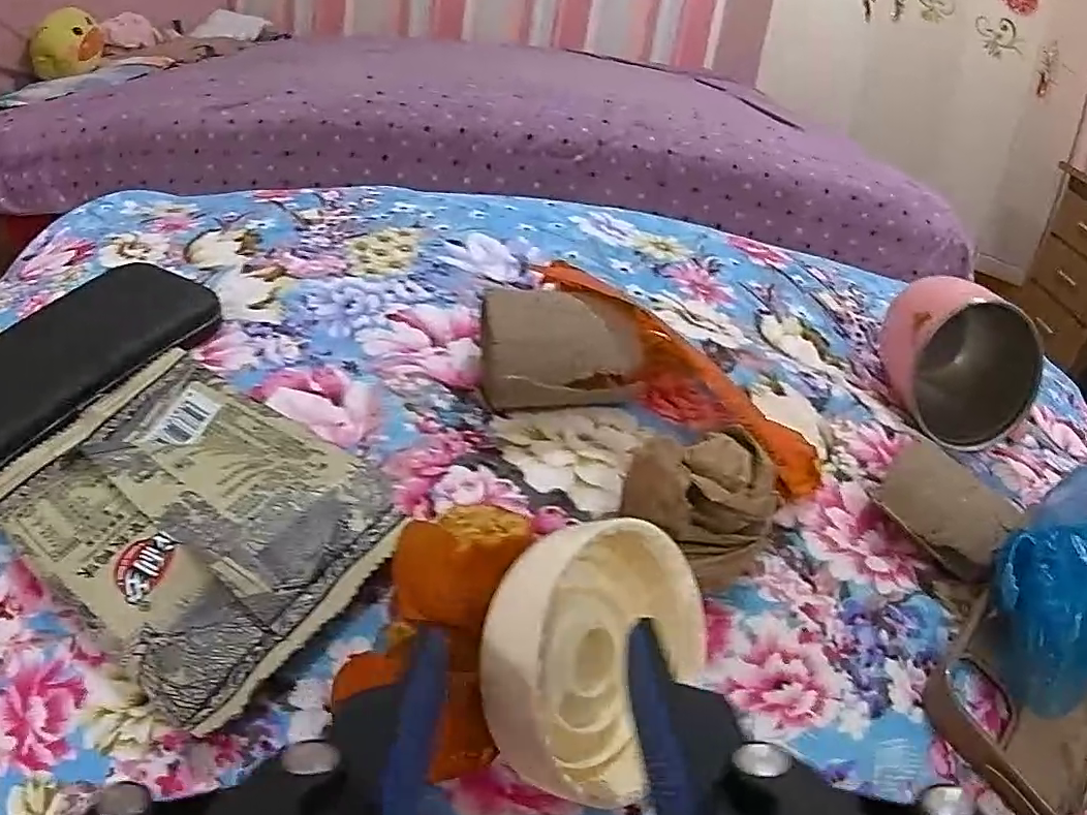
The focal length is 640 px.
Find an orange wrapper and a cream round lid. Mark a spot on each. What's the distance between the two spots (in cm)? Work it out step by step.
Orange wrapper: pixel (700, 385), depth ≈ 21.1 cm
Cream round lid: pixel (586, 654), depth ≈ 12.8 cm
Offset across the image ≈ 8.2 cm
Depth offset = 21.1 - 12.8 = 8.3 cm
Straight-line distance = √(offset across the image² + depth offset²) = √(8.2² + 8.3²) = 11.7 cm
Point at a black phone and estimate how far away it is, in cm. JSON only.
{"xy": [49, 385], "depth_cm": 18.8}
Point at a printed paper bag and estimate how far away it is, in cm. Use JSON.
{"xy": [193, 540], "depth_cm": 15.5}
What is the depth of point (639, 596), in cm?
13.8
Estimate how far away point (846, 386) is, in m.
0.282
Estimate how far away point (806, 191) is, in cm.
82.8
